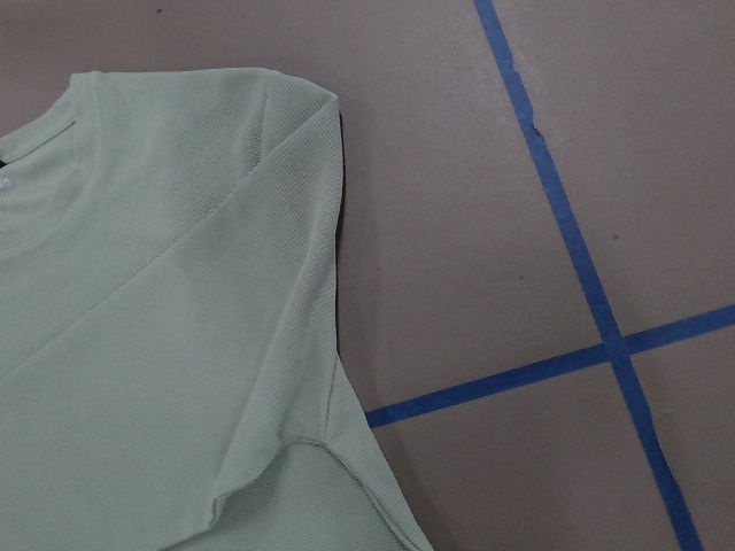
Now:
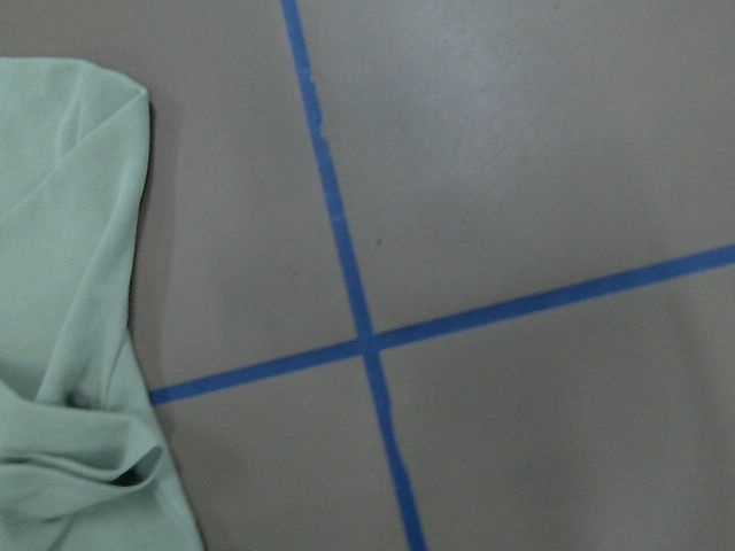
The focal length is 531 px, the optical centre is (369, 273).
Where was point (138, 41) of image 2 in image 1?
[315, 48]
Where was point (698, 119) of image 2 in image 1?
out of view
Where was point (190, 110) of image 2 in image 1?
[380, 114]
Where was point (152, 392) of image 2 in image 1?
[369, 414]
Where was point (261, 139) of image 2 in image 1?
[465, 138]
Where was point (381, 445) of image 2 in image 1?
[646, 459]
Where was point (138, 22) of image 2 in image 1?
[312, 28]
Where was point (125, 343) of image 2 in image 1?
[338, 365]
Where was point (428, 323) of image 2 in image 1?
[686, 322]
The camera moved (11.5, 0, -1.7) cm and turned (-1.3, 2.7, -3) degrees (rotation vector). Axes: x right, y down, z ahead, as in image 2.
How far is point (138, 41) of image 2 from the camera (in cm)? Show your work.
In image 1: (315, 48)
Lens distortion: small
Corrected for the turn = (315, 48) rotated by (1.3, -2.7, 3) degrees = (301, 29)
Parallax in x = 301 − 138 = 163 px
Pixels from centre = 301 − 369 = -68 px
Depth = (focal length × move right − pixels from centre × move ahead) / parallax = (531 × 11.5 − (-68) × (-1.7)) / 163 = (6106.5 − 115.6) / 163 = 5990.9 / 163 = 36.8 cm
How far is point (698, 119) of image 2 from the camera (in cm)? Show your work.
In image 1: out of view, so can't triangulate
Estimated depth ≈ 28.4 cm
